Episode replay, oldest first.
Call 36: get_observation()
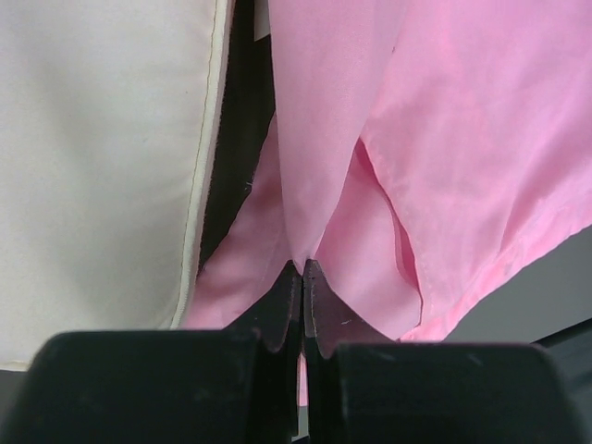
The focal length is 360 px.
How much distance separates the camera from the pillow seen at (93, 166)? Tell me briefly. About 9.9 cm from the camera.
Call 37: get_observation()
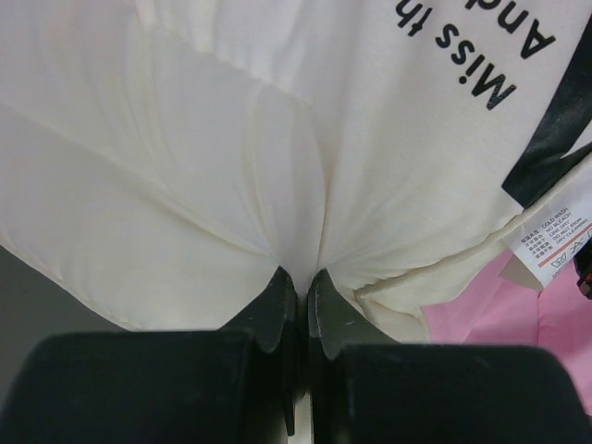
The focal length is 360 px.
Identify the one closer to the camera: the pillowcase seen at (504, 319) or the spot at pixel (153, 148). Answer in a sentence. It's the spot at pixel (153, 148).
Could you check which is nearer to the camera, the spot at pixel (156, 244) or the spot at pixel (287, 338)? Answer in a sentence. Pretty sure it's the spot at pixel (287, 338).
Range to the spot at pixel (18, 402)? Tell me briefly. Roughly 3.1 cm.
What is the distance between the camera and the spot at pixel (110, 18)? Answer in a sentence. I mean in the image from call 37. The camera is 23.8 cm from the spot at pixel (110, 18).
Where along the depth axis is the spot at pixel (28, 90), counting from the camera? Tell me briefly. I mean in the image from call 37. 25.9 cm or so.
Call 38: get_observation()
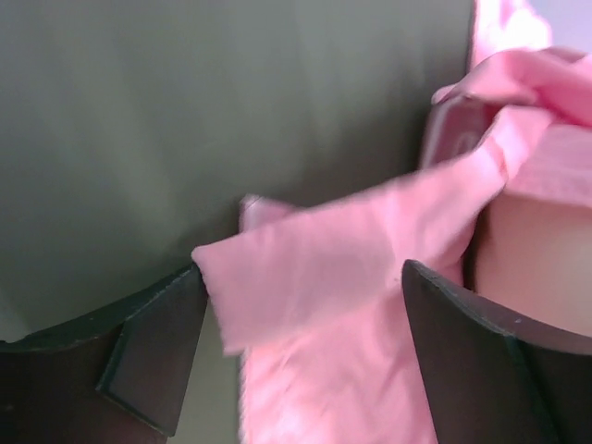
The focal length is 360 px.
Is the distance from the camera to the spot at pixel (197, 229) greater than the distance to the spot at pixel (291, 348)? Nope
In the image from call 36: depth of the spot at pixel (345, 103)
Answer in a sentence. It's about 13.4 cm away.
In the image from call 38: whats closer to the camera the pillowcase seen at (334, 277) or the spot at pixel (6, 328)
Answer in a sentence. The spot at pixel (6, 328) is in front.
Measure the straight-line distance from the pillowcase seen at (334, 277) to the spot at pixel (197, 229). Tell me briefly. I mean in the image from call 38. 6.2 cm
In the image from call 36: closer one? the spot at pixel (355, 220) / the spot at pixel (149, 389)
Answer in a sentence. The spot at pixel (149, 389) is closest.
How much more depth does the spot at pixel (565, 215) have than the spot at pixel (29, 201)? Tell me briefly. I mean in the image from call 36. Something like 15.2 cm.
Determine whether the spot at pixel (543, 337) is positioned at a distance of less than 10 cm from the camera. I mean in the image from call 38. Yep
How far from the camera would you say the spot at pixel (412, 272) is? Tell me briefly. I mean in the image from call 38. 13.5 cm or so.
